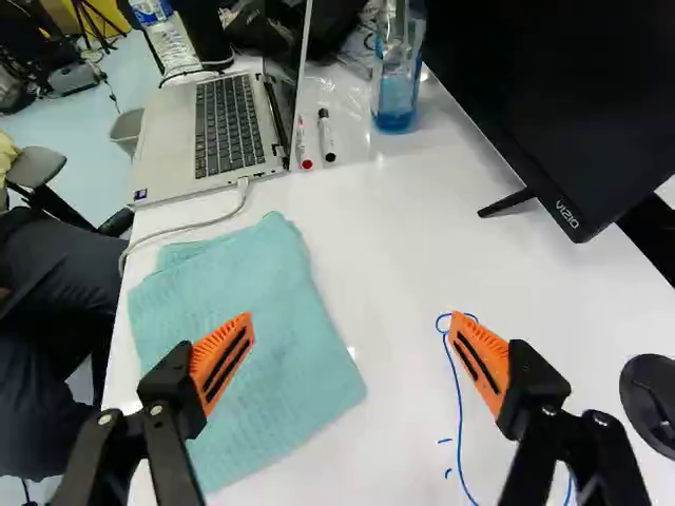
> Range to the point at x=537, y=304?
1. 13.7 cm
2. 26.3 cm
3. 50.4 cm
2
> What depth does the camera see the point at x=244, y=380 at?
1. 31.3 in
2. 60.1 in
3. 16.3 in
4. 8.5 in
4
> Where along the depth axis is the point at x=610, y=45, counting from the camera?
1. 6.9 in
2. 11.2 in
1
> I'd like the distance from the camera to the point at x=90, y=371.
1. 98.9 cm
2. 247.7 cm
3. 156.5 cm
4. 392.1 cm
1
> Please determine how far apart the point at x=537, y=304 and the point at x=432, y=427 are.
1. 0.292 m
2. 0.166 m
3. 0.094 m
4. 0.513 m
2
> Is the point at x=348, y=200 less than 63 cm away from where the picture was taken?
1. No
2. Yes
2
